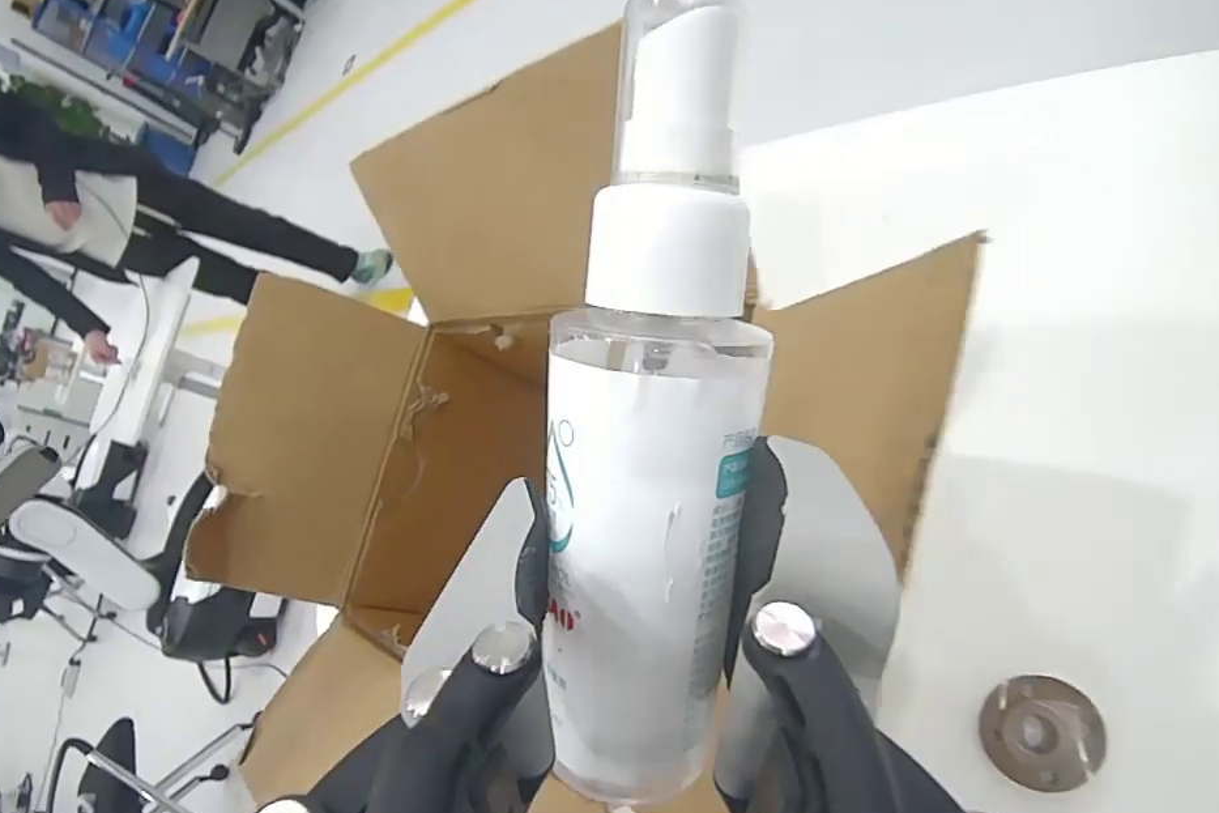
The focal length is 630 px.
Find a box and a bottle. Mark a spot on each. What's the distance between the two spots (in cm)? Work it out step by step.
Box: pixel (362, 445), depth ≈ 47.8 cm
Bottle: pixel (657, 373), depth ≈ 9.9 cm
Gap across the image ≈ 21.8 cm
Depth gap = 47.8 - 9.9 = 37.9 cm
Total distance = sqrt(gap across the image^2 + depth gap^2) = sqrt(21.8^2 + 37.9^2) = 43.7 cm
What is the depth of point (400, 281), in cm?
234.6
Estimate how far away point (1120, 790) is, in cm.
28.0
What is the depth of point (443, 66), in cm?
259.4
